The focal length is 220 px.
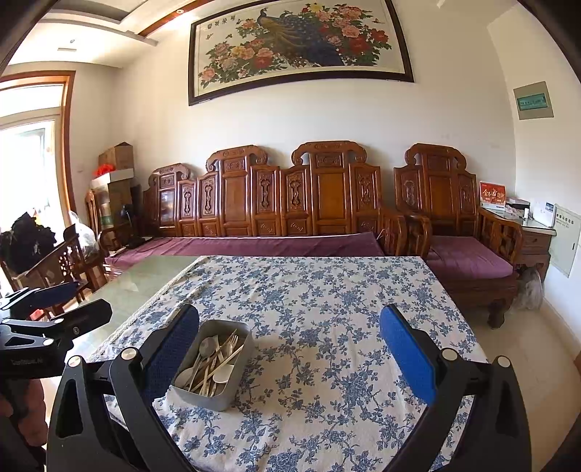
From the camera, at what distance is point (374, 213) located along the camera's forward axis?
56.14 inches

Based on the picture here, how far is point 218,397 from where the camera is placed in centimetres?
29.4

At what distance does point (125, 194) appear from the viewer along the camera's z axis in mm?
1713

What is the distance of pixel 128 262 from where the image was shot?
1308mm

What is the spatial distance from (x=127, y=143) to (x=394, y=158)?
252.7cm

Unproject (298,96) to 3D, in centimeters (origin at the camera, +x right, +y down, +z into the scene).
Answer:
(6.7, -108.2, 137.1)

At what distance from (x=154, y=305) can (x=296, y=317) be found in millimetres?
473

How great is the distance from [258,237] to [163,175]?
3.707ft

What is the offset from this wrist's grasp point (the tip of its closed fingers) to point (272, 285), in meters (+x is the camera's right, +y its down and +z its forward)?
(-0.056, 0.095, 0.602)

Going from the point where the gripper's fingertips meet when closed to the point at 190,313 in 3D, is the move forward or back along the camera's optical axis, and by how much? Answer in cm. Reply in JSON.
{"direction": "back", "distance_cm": 2.7}

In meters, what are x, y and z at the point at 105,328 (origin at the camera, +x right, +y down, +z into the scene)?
(-0.586, 0.264, 0.498)

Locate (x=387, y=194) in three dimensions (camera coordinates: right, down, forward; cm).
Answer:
(70.5, -36.4, 146.6)

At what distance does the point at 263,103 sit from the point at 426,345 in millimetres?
1774

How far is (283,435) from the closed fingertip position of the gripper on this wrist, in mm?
301

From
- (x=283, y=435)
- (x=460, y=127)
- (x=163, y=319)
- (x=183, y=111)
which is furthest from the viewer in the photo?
(x=183, y=111)

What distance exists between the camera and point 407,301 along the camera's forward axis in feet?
1.863

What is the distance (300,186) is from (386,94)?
0.962m

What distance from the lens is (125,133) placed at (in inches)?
68.25

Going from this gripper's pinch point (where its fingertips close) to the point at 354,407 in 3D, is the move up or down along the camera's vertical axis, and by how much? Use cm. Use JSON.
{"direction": "down", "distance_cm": 24.6}

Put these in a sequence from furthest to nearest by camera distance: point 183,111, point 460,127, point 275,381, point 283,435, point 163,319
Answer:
point 183,111 → point 460,127 → point 163,319 → point 275,381 → point 283,435

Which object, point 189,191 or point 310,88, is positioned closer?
point 310,88

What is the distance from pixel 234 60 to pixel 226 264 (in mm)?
1636

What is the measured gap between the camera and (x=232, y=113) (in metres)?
1.505

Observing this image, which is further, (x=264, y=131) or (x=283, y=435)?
(x=264, y=131)

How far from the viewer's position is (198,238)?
167.2cm

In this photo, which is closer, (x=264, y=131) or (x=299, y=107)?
(x=299, y=107)

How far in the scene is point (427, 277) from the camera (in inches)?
26.38
